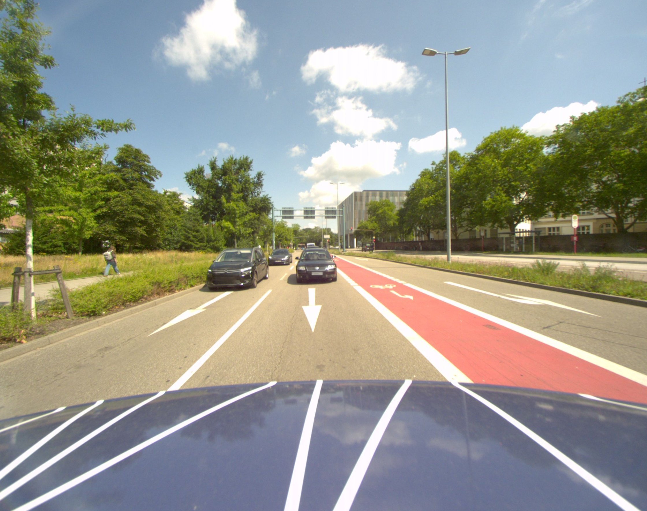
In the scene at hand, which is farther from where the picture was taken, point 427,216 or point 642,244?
point 427,216

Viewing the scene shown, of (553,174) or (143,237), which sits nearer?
(143,237)

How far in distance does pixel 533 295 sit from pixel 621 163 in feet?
132

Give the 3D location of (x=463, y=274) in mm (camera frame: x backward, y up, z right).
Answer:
(-11681, -854, 6149)

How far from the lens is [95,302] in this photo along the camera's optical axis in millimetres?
6155

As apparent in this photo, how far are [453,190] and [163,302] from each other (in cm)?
4259

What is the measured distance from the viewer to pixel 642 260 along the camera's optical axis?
56.4 feet

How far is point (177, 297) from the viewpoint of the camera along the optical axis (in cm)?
890

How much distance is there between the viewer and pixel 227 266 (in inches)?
388

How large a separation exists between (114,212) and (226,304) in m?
21.7

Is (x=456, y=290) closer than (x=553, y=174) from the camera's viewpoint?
Yes

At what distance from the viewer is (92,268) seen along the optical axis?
14.0 m

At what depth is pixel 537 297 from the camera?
23.8 ft

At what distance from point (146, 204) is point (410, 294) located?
82.4 ft

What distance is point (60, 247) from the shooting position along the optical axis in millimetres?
25090

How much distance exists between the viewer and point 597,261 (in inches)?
735

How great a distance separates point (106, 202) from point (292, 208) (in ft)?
73.5

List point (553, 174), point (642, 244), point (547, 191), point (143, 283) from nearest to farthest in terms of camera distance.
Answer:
point (143, 283), point (642, 244), point (553, 174), point (547, 191)

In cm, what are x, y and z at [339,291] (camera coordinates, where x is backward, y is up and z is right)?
(-934, -128, 57)

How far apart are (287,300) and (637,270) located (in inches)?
736

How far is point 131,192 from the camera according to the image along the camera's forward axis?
925 inches

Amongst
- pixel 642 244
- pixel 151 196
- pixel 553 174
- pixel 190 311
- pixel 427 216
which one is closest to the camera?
pixel 190 311

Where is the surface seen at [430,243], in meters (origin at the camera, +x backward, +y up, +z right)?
(-55.53, 2.62, 22.51)
